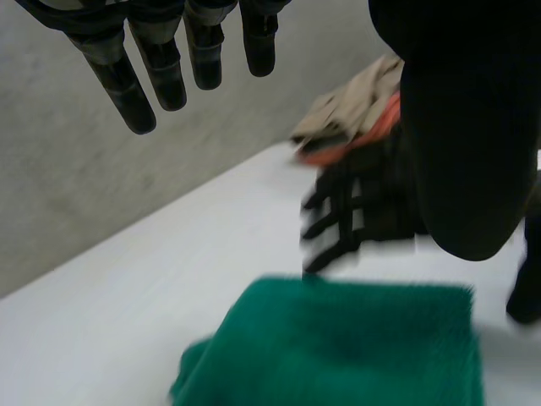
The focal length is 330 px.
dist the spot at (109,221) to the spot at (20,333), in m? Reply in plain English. I'd say 0.297 m.
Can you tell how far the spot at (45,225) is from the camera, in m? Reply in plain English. I'd say 0.628 m.
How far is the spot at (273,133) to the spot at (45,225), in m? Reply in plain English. I get 0.654 m.
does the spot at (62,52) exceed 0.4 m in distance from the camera Yes
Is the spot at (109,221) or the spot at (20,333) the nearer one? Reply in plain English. The spot at (20,333), I think.
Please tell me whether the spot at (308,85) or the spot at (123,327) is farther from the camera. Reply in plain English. The spot at (308,85) lies farther out.
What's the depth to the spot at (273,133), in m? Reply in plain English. Maybe 1.036 m.
